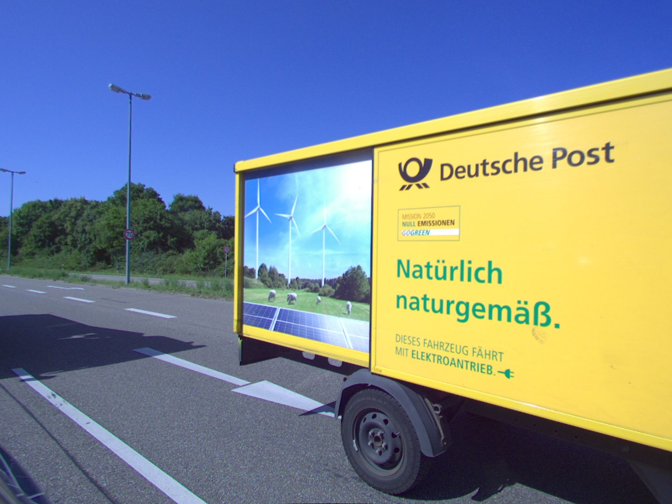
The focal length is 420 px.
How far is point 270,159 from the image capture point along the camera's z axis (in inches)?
129

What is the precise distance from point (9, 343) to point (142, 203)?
166 feet

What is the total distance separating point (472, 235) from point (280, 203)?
1.62 meters

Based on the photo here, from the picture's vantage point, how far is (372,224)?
2.73m

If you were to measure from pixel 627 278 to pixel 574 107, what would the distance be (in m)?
0.76

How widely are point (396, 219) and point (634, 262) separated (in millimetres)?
1212

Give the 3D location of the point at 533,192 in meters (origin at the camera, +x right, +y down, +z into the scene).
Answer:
(1.12, -0.33, 2.38)

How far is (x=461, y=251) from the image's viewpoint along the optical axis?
2.26 metres

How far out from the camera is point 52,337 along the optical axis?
8.11 metres

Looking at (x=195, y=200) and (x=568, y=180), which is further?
(x=195, y=200)

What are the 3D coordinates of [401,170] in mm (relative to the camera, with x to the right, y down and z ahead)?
(394, -476, 2512)

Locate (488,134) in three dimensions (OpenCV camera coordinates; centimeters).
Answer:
(78, -59, 215)

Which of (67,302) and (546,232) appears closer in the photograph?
(546,232)

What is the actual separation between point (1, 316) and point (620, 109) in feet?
46.2

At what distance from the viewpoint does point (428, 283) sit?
7.77 feet

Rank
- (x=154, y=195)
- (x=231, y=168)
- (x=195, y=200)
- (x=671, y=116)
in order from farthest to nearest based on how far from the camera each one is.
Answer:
1. (x=195, y=200)
2. (x=154, y=195)
3. (x=231, y=168)
4. (x=671, y=116)

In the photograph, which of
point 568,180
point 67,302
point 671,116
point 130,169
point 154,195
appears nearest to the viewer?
point 671,116

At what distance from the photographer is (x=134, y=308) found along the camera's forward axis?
509 inches

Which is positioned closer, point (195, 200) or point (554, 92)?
point (554, 92)

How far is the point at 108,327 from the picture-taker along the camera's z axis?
9.28 metres

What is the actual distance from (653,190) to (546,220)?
42cm

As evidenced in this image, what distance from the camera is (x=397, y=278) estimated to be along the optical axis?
251 cm

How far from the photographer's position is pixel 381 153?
104 inches
